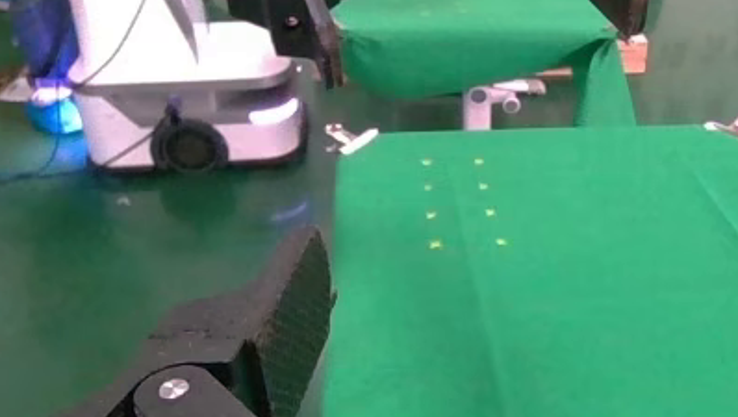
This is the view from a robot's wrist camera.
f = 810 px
Depth of the point at (512, 362) from the viewer?
1: 0.17 meters 2: 1.77 meters 3: 0.81 meters 4: 0.37 meters

3: 0.81 meters

How far away from the viewer does the point at (280, 164) sit?
1: 2.24 meters 2: 4.77 meters 3: 10.13 meters

1: 2.24 meters

distance from the point at (512, 362) to the point at (735, 21)?
1: 2.56 meters 2: 1.41 meters 3: 4.64 meters

1: 2.56 meters

Guess how far the point at (572, 367) is from the lens.
1: 0.79 meters 2: 0.54 meters 3: 0.37 meters

1: 0.79 meters

Can you tell how far the point at (735, 21) is from the camera?
1: 0.64 meters 2: 6.09 meters 3: 2.87 meters 4: 1.35 meters

3: 2.87 meters

depth from camera for the point at (93, 60)
1: 2.19 meters 2: 1.09 meters

1: 2.19 meters

How far from the camera would you say the point at (2, 67) is?
1: 2.98 meters 2: 5.36 meters

1: 2.98 meters

